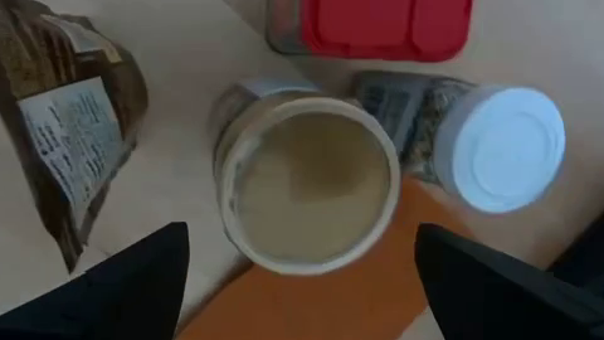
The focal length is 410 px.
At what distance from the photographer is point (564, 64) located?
27.6 cm

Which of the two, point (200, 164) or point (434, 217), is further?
point (434, 217)

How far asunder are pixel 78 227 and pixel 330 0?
11.0cm

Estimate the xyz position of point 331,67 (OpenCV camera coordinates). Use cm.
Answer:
(1.6, -5.8, 23.6)

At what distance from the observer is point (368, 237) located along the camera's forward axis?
5.49 inches

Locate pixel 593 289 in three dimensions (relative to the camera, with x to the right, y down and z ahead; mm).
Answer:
(205, 84, 309)

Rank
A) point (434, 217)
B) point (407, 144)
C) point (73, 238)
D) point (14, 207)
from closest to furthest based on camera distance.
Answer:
1. point (73, 238)
2. point (407, 144)
3. point (14, 207)
4. point (434, 217)

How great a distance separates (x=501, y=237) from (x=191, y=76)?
0.780 ft

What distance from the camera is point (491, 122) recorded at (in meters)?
0.144

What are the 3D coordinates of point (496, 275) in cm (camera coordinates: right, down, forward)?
(3.5, 1.9, 7.8)

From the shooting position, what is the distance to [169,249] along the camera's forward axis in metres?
0.085

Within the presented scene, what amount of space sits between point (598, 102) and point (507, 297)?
0.911 ft

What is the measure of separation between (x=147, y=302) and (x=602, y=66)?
1.046ft

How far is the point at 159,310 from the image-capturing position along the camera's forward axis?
0.265 ft

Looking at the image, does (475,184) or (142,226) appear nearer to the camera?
(475,184)

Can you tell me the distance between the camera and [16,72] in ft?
0.333

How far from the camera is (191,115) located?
22.2 cm

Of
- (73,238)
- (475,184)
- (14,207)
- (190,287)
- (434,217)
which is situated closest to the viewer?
(73,238)

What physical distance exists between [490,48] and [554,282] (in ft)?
0.712

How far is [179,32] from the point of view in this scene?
0.684 ft

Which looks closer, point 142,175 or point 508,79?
point 142,175

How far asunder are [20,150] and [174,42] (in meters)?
0.131

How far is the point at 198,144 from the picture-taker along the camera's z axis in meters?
0.227
